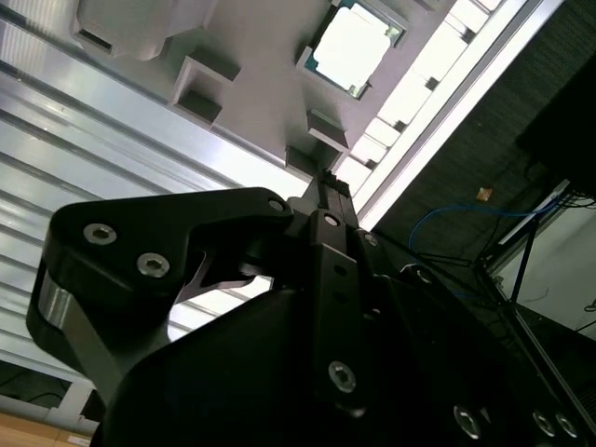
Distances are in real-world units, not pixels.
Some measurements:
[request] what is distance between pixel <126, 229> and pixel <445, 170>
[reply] Looks like 1248 millimeters.
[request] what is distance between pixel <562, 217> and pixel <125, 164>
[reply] Looks like 1283 millimeters.
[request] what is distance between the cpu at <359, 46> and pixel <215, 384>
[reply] Looks like 248 millimeters.
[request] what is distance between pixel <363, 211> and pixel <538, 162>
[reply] Looks like 1114 millimeters.
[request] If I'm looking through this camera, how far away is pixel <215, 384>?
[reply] It's roughly 61 millimeters from the lens.
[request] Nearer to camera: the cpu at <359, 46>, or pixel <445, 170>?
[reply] The cpu at <359, 46> is closer.
